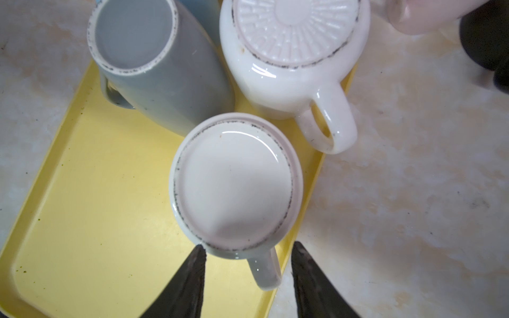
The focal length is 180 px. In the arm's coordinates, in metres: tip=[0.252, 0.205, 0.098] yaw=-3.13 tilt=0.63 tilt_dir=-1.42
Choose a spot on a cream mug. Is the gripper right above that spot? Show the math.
Cream mug: at (294, 44)
Spot straight below the gripper: (246, 249)
Error right in the picture ≈ 0.029 m
Error up in the picture ≈ 0.108 m
Picture right, in the arm's axes = (cos(yaw), sin(yaw)) = (cos(-3.13), sin(-3.13)) = (-1.000, -0.012)
Picture up, in the arm's axes = (-sin(yaw), cos(yaw)) = (0.012, -1.000)
Move = error right * picture right + error up * picture up = 0.029 * (-1.000, -0.012) + 0.108 * (0.012, -1.000) = (-0.028, -0.108) m
Goal = tip + move = (0.252, 0.205) + (-0.028, -0.108) = (0.224, 0.097) m
Length of the move = sqrt((-0.028)^2 + (-0.108)^2) = 0.112 m
Lined up (within 0.02 m)? 0.112 >= 0.02, so no
